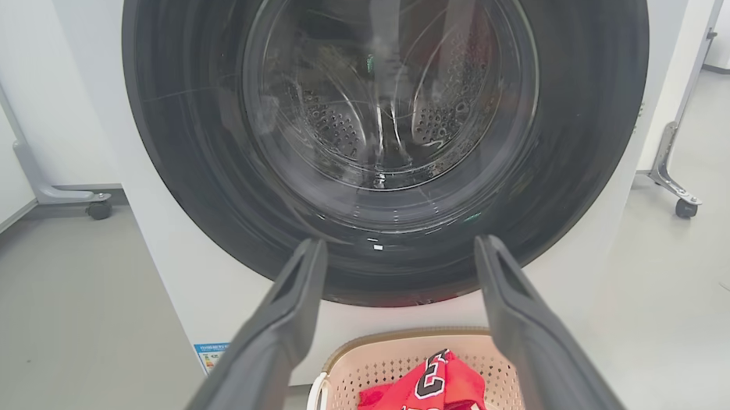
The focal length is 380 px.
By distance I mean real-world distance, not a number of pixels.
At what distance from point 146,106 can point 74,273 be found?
2.423 feet

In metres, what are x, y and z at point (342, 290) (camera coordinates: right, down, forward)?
(-0.025, 0.100, 0.460)

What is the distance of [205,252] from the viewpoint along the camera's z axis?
0.465m

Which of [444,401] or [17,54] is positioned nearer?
[444,401]

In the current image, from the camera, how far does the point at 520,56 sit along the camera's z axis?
366mm

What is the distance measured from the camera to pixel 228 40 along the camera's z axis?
34.7cm

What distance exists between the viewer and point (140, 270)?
0.886 metres

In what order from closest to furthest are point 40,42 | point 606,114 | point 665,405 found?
point 606,114, point 665,405, point 40,42

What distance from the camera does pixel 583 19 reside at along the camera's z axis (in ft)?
1.023

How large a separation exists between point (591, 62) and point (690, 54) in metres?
0.889

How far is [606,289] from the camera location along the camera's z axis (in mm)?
765

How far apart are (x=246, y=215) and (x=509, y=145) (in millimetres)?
297

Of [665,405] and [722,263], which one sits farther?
[722,263]

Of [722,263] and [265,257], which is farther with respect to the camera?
[722,263]

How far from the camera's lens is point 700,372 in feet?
1.957

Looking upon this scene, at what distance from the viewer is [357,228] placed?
1.492ft

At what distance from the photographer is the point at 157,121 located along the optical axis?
0.353m

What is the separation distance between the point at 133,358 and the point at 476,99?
0.697 m

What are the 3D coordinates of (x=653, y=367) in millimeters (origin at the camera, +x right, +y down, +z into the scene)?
(478, 273, 612)

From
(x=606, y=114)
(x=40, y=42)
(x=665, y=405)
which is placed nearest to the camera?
(x=606, y=114)

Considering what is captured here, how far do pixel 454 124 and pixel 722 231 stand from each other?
3.146 ft

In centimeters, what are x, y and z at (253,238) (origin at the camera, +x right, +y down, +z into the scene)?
(-12.0, 3.7, 43.0)

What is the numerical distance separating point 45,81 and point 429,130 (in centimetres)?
86.1
